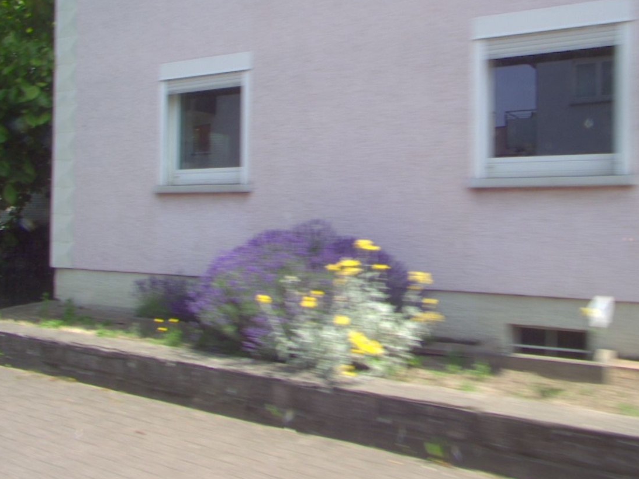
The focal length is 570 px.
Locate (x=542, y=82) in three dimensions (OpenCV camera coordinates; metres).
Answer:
(3.17, -2.14, 7.78)

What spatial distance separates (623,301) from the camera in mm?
4338

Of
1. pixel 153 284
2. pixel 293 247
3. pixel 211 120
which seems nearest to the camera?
pixel 293 247

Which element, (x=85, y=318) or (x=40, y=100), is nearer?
(x=85, y=318)

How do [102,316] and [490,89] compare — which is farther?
[102,316]

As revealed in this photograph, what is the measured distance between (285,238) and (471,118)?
6.30 ft

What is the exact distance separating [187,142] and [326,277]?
336 cm

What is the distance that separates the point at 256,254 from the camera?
493 cm

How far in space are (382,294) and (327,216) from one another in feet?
4.86

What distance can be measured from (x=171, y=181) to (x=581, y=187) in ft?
14.9

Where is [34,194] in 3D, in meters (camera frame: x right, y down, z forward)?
(-6.99, -1.08, 14.92)

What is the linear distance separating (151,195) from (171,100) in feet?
3.59

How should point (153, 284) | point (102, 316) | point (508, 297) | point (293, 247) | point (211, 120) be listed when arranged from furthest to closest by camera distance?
point (211, 120) → point (102, 316) → point (153, 284) → point (293, 247) → point (508, 297)

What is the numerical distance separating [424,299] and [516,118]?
425cm

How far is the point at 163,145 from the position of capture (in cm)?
678

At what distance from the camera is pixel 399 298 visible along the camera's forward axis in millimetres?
4737

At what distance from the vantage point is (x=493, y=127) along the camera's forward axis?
16.0 feet

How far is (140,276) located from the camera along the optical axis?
6986 millimetres

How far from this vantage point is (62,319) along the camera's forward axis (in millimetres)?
6940

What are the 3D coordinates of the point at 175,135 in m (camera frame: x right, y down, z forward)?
(-1.67, -1.18, 6.88)

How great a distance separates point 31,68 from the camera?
760 centimetres

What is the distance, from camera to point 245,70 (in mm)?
6126

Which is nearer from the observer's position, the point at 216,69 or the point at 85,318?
the point at 216,69
